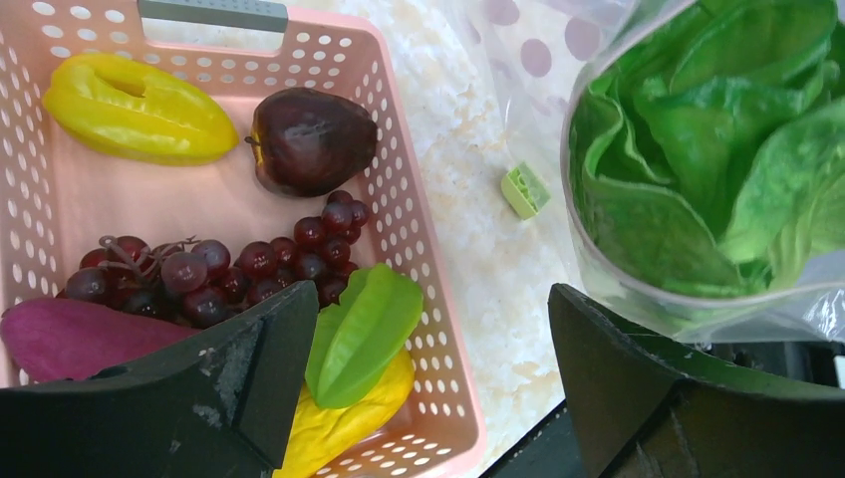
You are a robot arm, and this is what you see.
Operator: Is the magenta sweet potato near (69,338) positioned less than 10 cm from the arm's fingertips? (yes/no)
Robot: no
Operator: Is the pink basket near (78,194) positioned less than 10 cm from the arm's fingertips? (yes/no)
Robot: no
